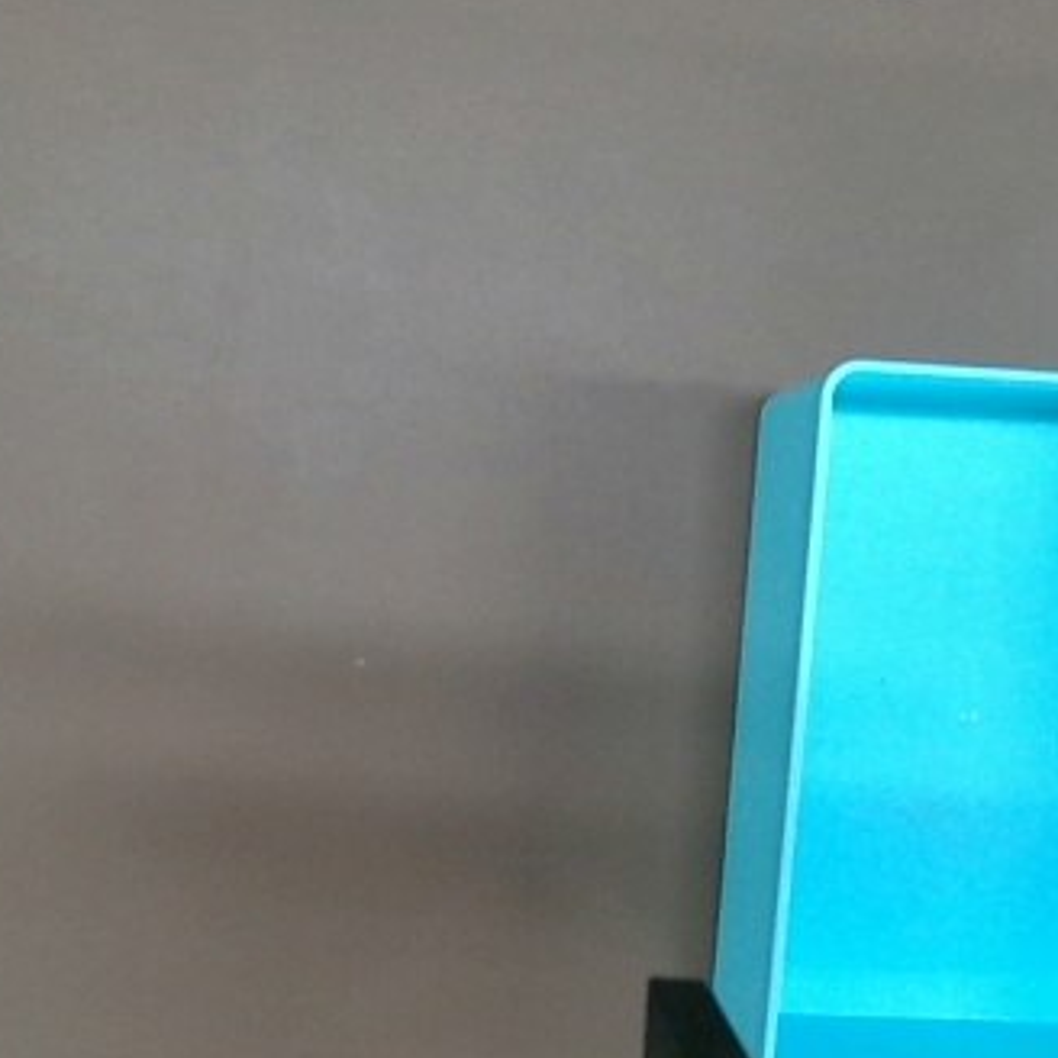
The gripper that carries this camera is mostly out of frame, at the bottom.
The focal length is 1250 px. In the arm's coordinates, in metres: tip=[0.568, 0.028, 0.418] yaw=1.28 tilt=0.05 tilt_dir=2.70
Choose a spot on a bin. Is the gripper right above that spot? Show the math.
Bin: at (769, 743)
Where the gripper would land: (334, 619)
Gap right in the image ≈ 0.182 m
Gap up in the image ≈ -0.047 m
Image right, in the arm's axes = (cos(yaw), sin(yaw)) = (cos(1.28), sin(1.28)) = (0.287, 0.958)
Image up, in the arm's axes = (-sin(yaw), cos(yaw)) = (-0.958, 0.287)
Move = gap right × image right + gap up × image up = 0.182 × (0.287, 0.958) + (-0.047) × (-0.958, 0.287) = (0.097, 0.161) m
New position = tip + move = (0.568, 0.028) + (0.097, 0.161) = (0.665, 0.189) m
Distance to move = √(0.097² + 0.161²) = 0.188 m
Lined up (within 0.02 m)? 0.188 ≥ 0.02, so no
